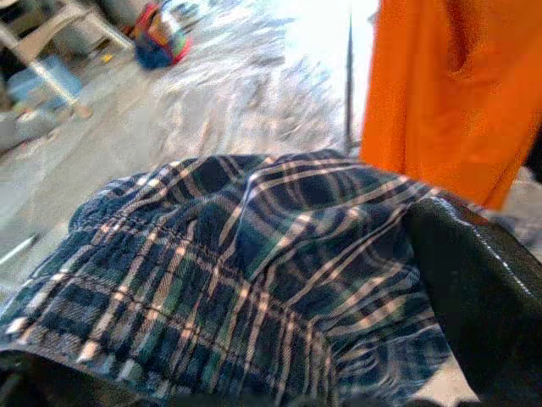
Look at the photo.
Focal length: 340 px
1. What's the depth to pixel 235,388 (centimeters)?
Looks like 7.1 centimeters.
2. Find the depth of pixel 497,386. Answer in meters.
Approximately 0.063 meters.
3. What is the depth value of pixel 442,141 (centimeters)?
Close to 43.0 centimeters.
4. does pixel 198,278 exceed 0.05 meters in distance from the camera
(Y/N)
Y.
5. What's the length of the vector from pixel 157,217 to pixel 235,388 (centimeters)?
Just about 4.1 centimeters.
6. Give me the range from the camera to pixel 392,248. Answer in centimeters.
I'd say 9.7 centimeters.
